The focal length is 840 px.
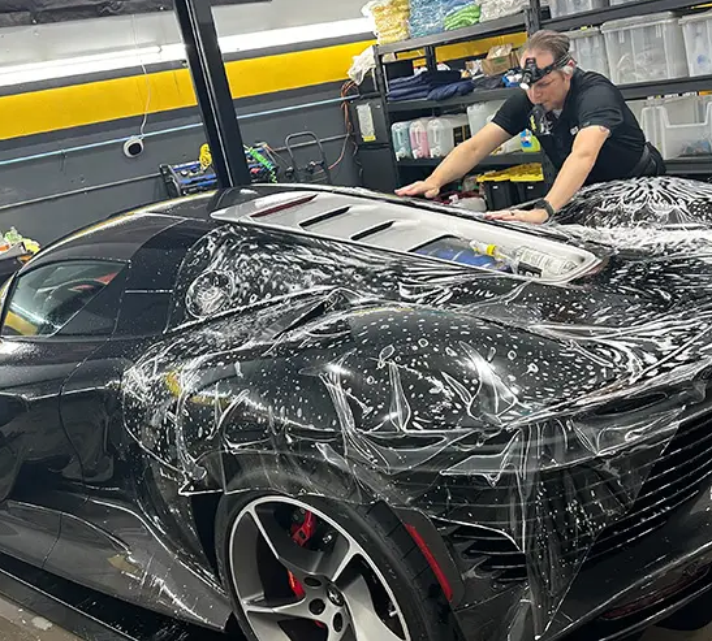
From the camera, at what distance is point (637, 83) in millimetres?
4592

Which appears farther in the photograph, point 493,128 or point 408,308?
point 493,128

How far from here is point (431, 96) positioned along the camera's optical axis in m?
6.37

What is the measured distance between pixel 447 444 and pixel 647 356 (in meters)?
0.39

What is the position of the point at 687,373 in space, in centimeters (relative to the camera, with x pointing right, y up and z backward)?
(54, -9, -134)

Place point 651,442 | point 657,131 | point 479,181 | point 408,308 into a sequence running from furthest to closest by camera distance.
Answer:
point 479,181, point 657,131, point 408,308, point 651,442

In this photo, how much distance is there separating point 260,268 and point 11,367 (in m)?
0.89

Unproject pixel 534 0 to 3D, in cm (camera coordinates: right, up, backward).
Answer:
(108, 194, -509)

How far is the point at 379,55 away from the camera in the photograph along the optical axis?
6.72 meters

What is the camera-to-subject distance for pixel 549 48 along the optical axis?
3567 mm

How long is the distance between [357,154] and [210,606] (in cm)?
634

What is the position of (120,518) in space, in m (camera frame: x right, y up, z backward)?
(-0.59, -0.50, -2.15)

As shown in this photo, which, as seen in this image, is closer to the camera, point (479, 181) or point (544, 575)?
point (544, 575)

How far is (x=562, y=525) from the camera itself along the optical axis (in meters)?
1.30

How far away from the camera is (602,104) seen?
3.53 meters

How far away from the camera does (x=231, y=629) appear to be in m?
2.20

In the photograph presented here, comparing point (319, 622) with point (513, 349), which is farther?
point (319, 622)

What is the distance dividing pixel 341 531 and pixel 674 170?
3.71 meters

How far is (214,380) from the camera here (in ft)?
5.70

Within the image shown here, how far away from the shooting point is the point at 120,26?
6.77 m

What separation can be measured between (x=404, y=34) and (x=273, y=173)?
1.50 m

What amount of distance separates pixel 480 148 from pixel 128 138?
3697mm

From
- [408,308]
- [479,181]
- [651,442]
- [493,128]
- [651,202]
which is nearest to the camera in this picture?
[651,442]
